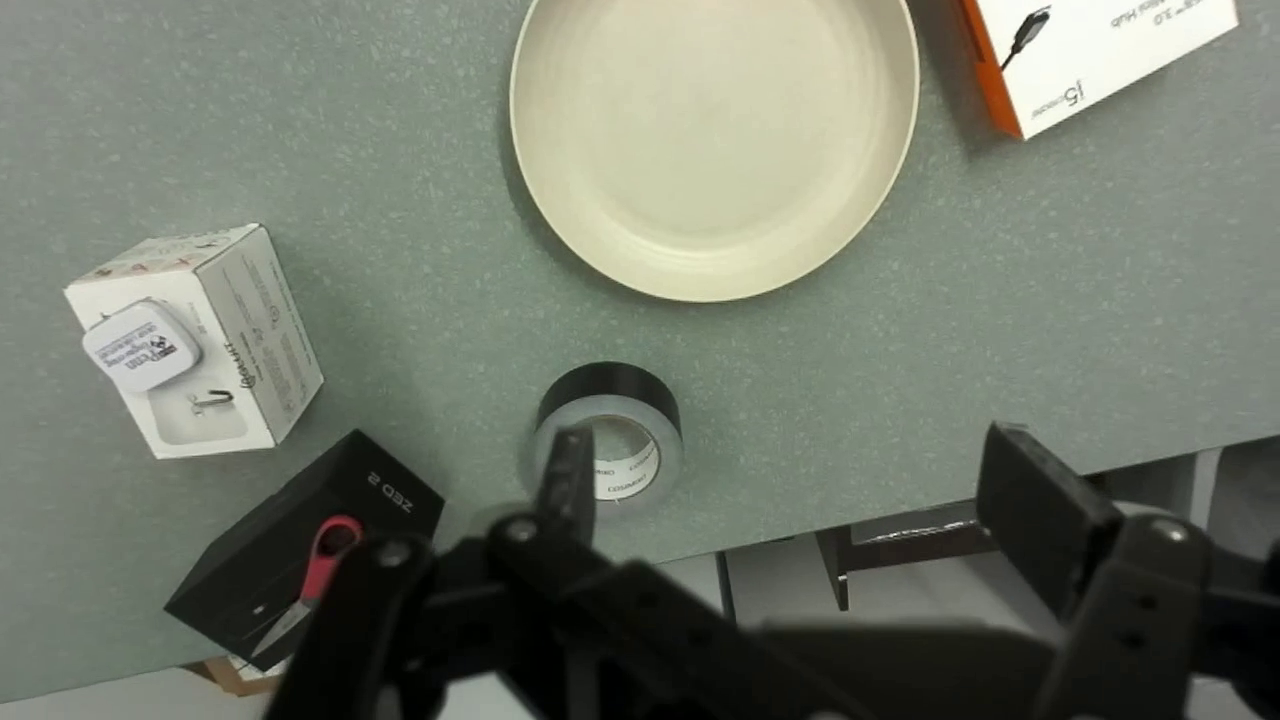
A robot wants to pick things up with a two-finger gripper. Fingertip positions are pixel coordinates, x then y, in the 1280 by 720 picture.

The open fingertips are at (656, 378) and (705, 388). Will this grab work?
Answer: No

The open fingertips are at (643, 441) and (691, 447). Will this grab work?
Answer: Yes

